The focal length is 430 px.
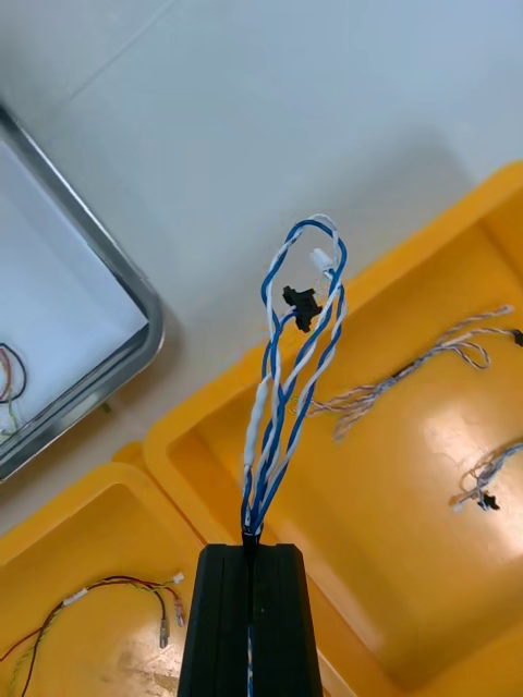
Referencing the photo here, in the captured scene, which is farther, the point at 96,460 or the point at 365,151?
the point at 96,460

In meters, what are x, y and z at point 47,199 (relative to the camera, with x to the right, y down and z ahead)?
(-0.152, -0.110, 0.317)

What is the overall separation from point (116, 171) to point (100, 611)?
355 mm

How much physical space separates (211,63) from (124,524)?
35.7cm

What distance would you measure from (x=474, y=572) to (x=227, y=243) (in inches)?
13.00

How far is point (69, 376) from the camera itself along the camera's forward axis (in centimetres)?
33.4

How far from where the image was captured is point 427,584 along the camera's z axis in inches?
13.76

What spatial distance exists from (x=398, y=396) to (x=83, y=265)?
0.259m

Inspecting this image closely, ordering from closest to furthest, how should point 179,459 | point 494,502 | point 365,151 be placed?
point 179,459 → point 365,151 → point 494,502

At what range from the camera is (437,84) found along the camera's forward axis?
302mm

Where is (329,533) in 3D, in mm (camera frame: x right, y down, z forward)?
(63, 149, 346)

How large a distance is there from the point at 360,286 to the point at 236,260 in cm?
10.4

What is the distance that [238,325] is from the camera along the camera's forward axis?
329 mm

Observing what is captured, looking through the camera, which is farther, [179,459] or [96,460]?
[96,460]

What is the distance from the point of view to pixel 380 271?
10.09 inches

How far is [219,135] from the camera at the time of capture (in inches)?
12.21

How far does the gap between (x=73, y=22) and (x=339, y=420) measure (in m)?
0.350

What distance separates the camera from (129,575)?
1.157 ft

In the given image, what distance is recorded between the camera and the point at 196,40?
0.302 m

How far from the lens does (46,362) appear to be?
33.2cm

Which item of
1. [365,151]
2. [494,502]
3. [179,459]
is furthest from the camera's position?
[494,502]

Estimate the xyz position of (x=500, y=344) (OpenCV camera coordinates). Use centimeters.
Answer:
(18.8, -0.3, 32.3)
